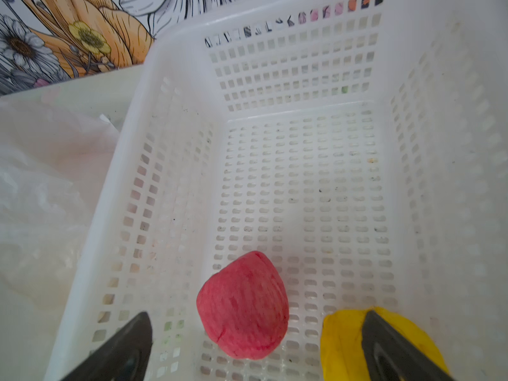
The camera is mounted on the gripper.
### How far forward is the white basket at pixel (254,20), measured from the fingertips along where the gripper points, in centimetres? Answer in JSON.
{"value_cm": 18.2}

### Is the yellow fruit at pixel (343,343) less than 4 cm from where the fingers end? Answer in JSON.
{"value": false}

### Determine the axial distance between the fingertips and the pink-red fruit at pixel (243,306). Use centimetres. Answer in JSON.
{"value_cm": 3.6}

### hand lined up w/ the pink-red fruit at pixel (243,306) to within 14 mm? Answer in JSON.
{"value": false}

